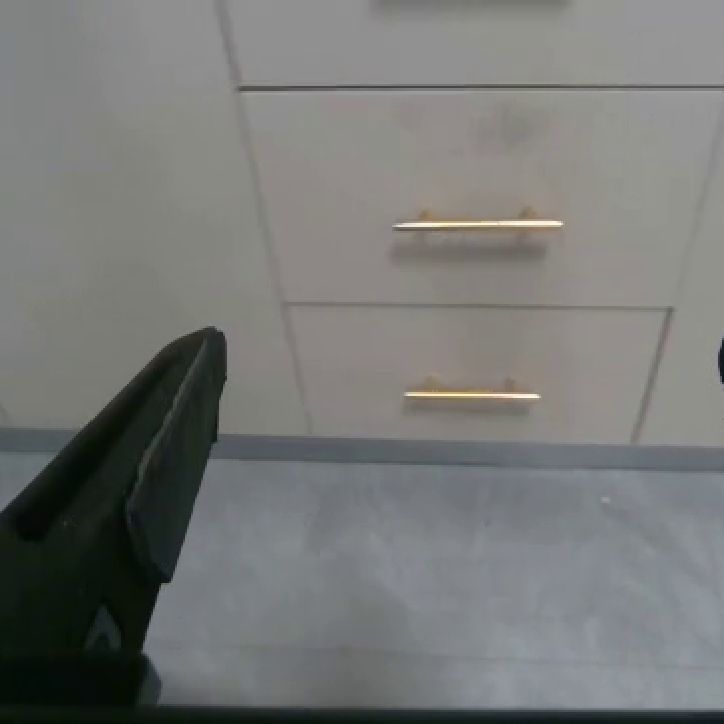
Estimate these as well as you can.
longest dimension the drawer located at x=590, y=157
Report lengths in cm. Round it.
approx. 38 centimetres

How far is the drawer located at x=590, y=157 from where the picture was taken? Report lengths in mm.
approx. 544 millimetres

